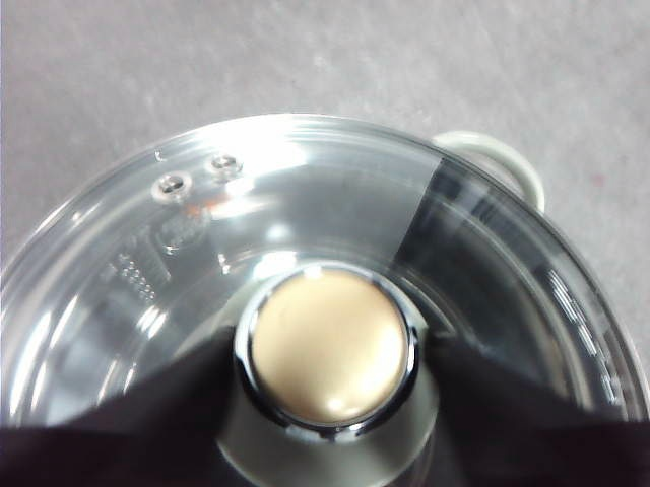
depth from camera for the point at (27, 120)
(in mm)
Looks like 386 millimeters.
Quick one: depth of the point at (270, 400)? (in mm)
About 107 millimeters.
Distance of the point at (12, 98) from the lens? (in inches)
It's about 15.6 inches away.
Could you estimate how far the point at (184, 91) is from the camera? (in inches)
About 16.2 inches.
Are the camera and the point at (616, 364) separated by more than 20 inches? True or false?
False
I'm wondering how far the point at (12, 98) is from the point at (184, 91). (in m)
The distance is about 0.144 meters.
